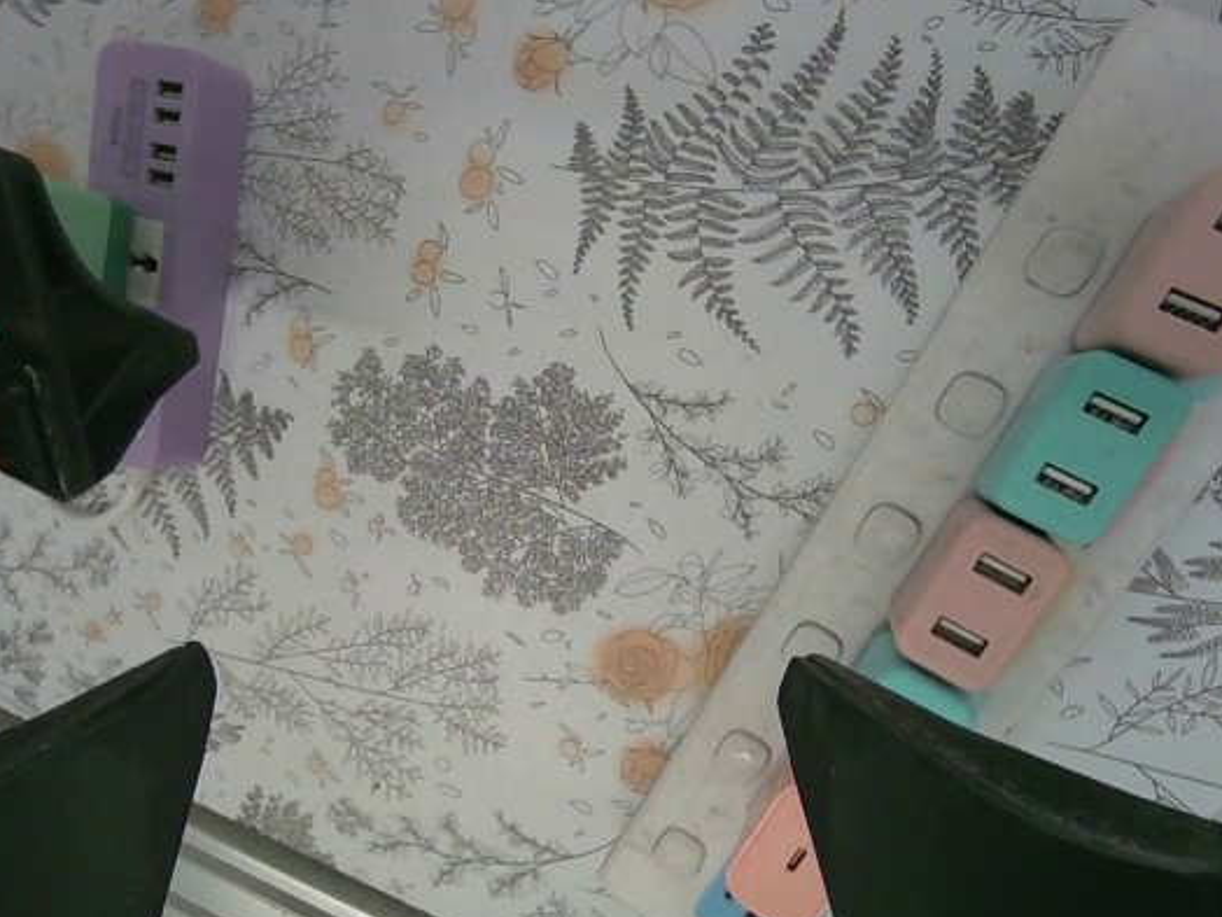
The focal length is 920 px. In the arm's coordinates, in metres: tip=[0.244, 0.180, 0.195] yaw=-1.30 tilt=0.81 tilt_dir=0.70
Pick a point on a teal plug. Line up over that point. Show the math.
Teal plug: pixel (1097, 421)
Spot straight below the gripper: (714, 534)
Gap right in the image ≈ 0.098 m
Gap up in the image ≈ 0.040 m
Image right, in the arm's axes = (cos(yaw), sin(yaw)) = (cos(-1.30), sin(-1.30)) = (0.267, -0.964)
Image up, in the arm's axes = (-sin(yaw), cos(yaw)) = (0.964, 0.267)
Move = gap right × image right + gap up × image up = 0.098 × (0.267, -0.964) + 0.040 × (0.964, 0.267) = (0.065, -0.084) m
Goal = tip + move = (0.244, 0.180) + (0.065, -0.084) = (0.309, 0.096) m
Distance to move = √(0.065² + (-0.084)²) = 0.106 m
Lined up already (within 0.02 m)? 0.106 ≥ 0.02, so no
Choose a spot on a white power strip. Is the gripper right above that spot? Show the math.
White power strip: pixel (1160, 117)
Spot straight below the gripper: (714, 534)
Gap right in the image ≈ 0.112 m
Gap up in the image ≈ 0.114 m
Image right, in the arm's axes = (cos(yaw), sin(yaw)) = (cos(-1.30), sin(-1.30)) = (0.267, -0.964)
Image up, in the arm's axes = (-sin(yaw), cos(yaw)) = (0.964, 0.267)
Move = gap right × image right + gap up × image up = 0.112 × (0.267, -0.964) + 0.114 × (0.964, 0.267) = (0.140, -0.078) m
Goal = tip + move = (0.244, 0.180) + (0.140, -0.078) = (0.384, 0.102) m
Distance to move = √(0.140² + (-0.078)²) = 0.160 m
Lined up (within 0.02 m)? 0.160 ≥ 0.02, so no
